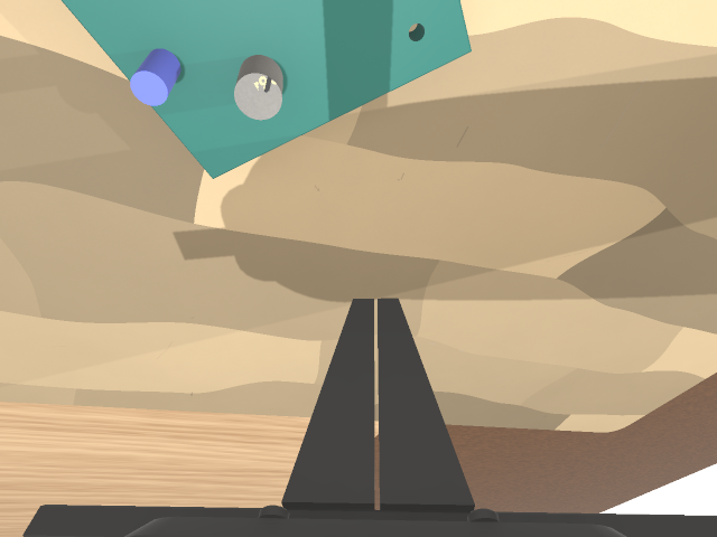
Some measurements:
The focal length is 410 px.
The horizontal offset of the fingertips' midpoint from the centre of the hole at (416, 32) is 7 cm.
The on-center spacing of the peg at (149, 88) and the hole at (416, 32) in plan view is 7 cm.
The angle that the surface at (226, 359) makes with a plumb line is 90°.
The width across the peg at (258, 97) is 1 cm.
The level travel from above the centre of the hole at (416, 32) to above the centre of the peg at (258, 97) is 4 cm.
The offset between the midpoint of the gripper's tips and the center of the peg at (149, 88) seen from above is 8 cm.
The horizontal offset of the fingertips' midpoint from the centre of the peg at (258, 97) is 6 cm.
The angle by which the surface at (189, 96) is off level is 0°.
